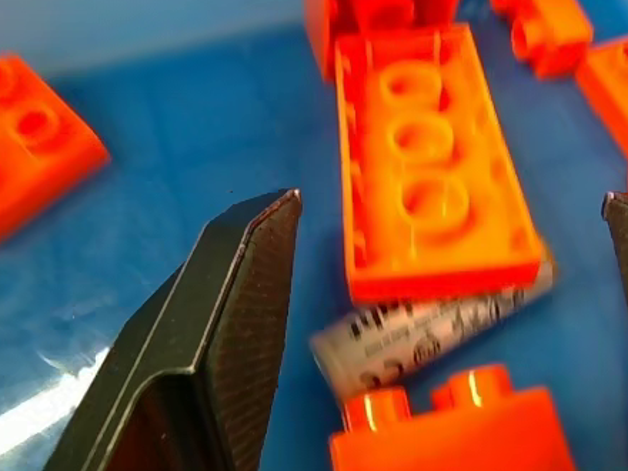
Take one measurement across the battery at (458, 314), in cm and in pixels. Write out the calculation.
Actual span ≈ 5.3 cm
Edges: (319, 367), (554, 278)
Span in pixels = √((554 − 319)² + (367 − 278)²) = 251 px
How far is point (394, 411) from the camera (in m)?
0.090
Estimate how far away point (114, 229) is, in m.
0.118
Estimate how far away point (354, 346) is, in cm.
10.6
